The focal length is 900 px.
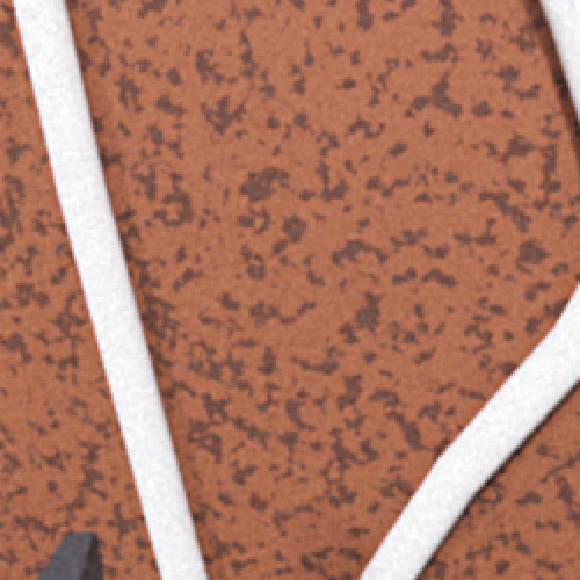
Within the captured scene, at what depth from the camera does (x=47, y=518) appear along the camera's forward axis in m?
0.152

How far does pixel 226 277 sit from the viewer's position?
0.430 feet

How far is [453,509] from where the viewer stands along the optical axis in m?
0.127

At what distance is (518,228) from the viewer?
0.119 m
